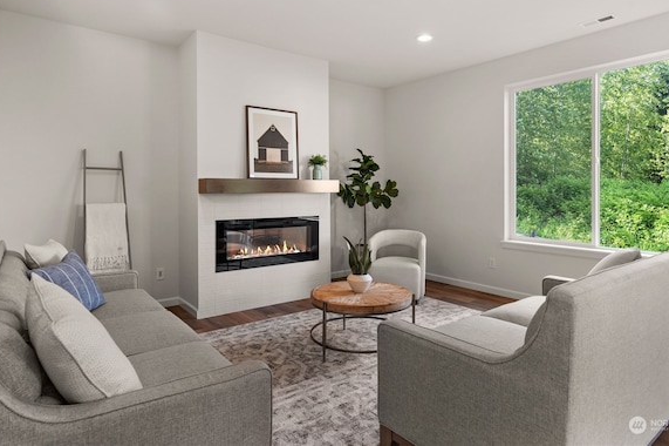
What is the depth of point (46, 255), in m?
2.50
